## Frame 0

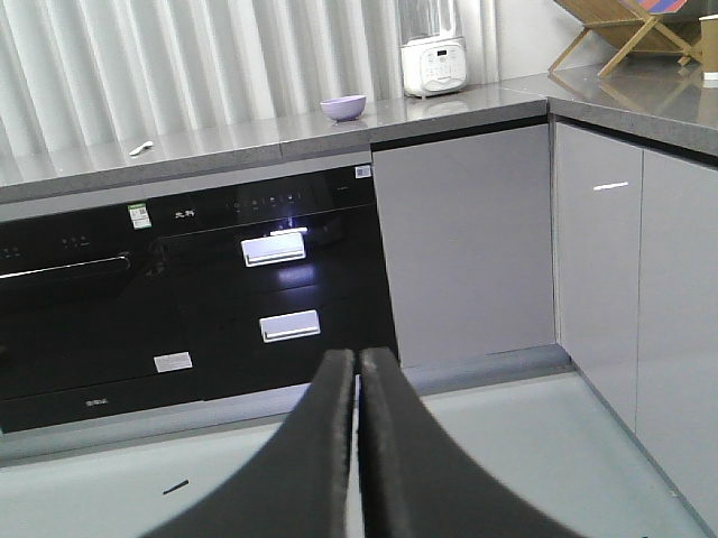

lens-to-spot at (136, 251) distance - 1.50 m
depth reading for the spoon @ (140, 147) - 1.66 m
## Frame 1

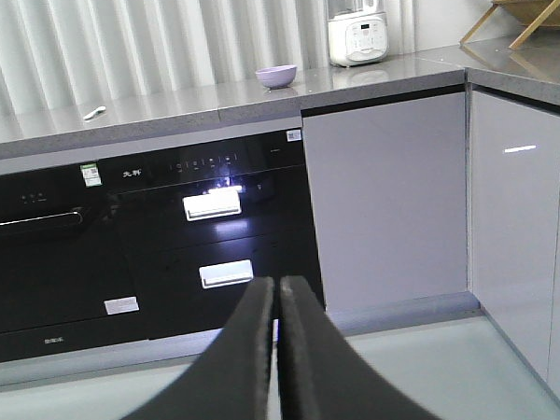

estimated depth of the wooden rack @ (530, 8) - 1.55 m
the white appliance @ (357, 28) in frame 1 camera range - 1.62 m
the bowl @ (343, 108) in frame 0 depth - 1.56 m
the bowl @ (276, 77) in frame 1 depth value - 1.42 m
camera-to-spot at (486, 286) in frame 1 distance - 1.40 m
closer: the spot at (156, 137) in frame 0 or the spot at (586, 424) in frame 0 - the spot at (586, 424) in frame 0
